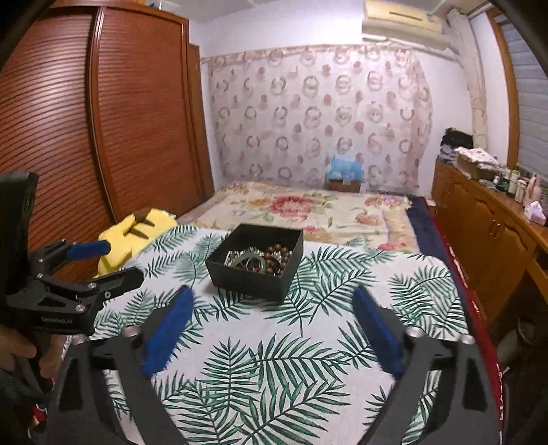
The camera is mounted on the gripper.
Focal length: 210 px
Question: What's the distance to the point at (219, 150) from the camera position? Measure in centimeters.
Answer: 228 cm.

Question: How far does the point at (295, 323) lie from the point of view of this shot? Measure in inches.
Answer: 11 in.

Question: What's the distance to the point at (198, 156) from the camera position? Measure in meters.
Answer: 1.38 m.

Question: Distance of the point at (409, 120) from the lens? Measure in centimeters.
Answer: 150 cm.

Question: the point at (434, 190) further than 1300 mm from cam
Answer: Yes.

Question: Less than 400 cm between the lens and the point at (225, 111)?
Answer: Yes.

